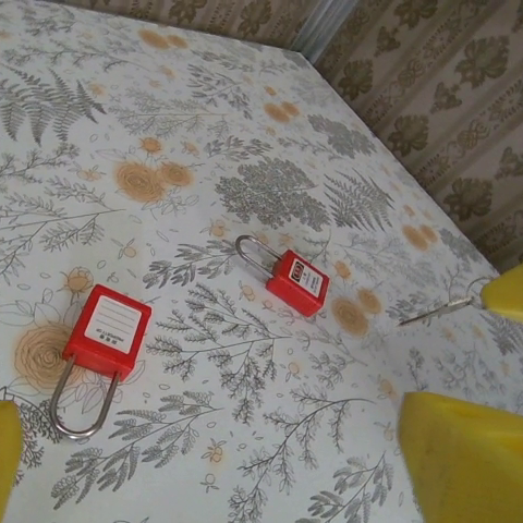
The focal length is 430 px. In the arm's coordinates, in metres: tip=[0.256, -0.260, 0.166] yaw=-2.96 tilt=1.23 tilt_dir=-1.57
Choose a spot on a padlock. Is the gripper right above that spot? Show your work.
Padlock: pixel (298, 282)
Where the gripper would land: below the picture
Offset right in the picture ≈ 0.147 m
Offset up in the picture ≈ 0.180 m
Picture right, in the arm's axes = (cos(yaw), sin(yaw)) = (cos(-2.96), sin(-2.96)) = (-0.984, -0.181)
Picture up, in the arm's axes = (-sin(yaw), cos(yaw)) = (0.181, -0.984)
Move = offset right × picture right + offset up × picture up = 0.147 × (-0.984, -0.181) + 0.180 × (0.181, -0.984) = (-0.112, -0.204) m
Target = tip + move = (0.256, -0.260) + (-0.112, -0.204) = (0.144, -0.464) m
Length of the move = √((-0.112)² + (-0.204)²) = 0.233 m
Lined up (within 0.02 m)? 0.233 ≥ 0.02, so no
